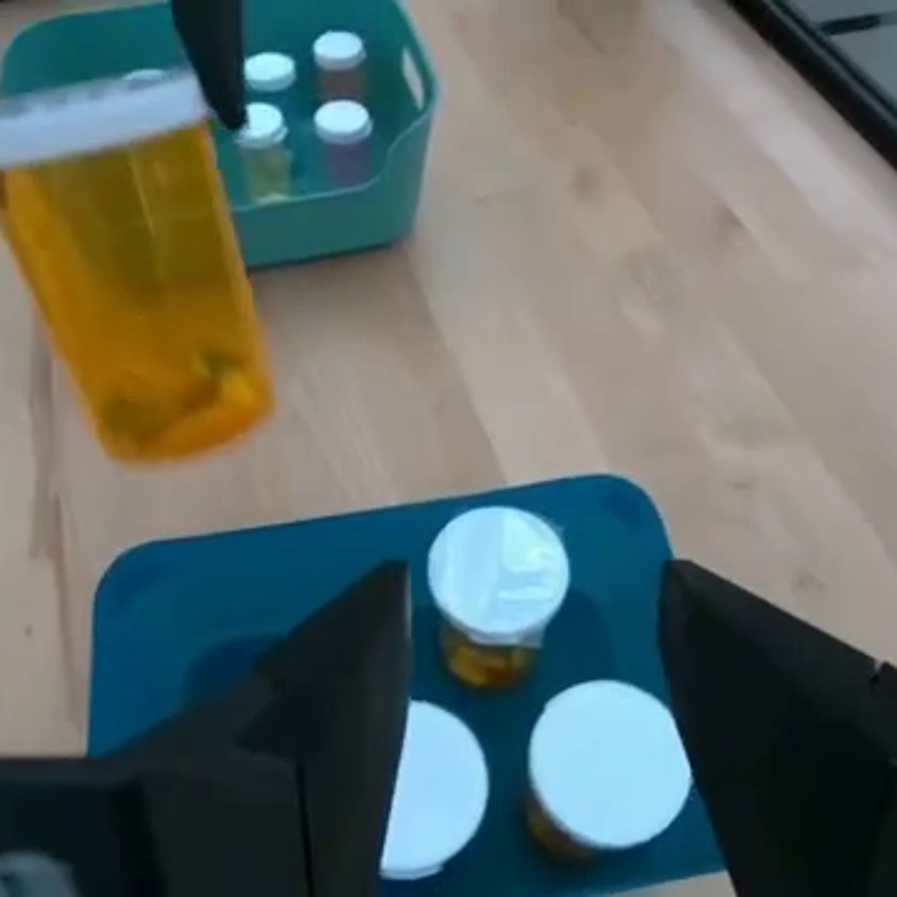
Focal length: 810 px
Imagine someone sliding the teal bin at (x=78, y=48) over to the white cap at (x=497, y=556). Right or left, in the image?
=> right
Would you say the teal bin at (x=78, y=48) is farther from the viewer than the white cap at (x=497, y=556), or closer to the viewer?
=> farther
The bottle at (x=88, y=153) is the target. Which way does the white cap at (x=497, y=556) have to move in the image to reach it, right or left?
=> left
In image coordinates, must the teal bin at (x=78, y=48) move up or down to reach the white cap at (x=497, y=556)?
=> down
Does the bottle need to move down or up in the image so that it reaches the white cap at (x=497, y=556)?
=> down
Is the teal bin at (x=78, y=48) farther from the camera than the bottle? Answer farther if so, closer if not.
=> farther
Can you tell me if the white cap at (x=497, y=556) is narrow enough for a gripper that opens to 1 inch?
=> no
